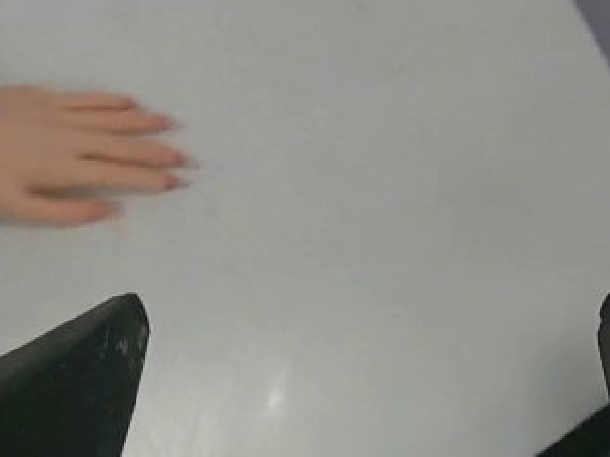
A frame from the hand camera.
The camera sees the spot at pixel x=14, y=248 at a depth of 485 mm.
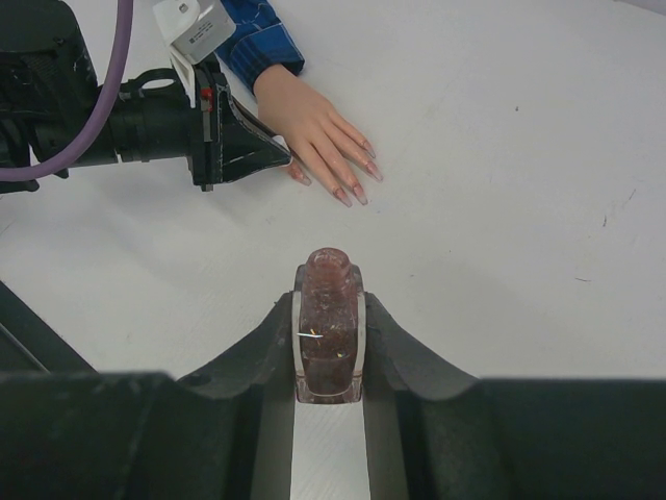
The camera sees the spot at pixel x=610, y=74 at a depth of 455 mm.
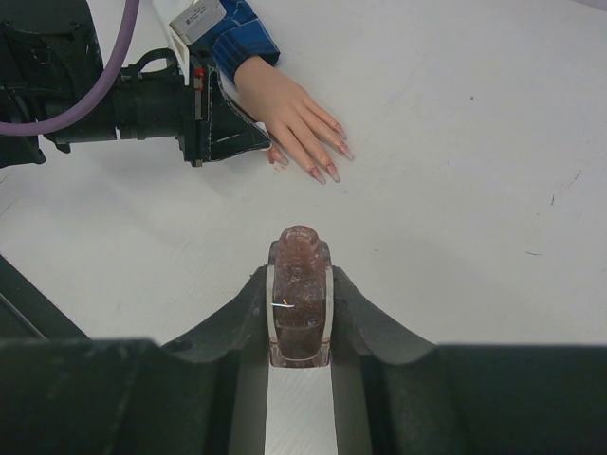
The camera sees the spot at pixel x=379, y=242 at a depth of 400 mm.
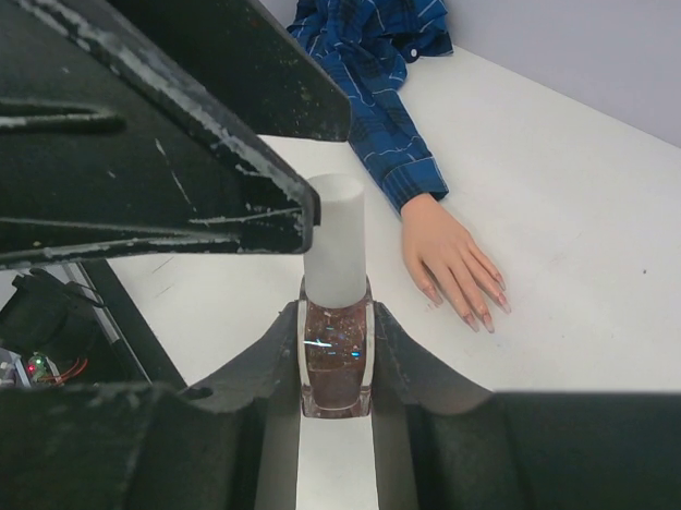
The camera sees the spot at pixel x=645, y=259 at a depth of 503 mm.
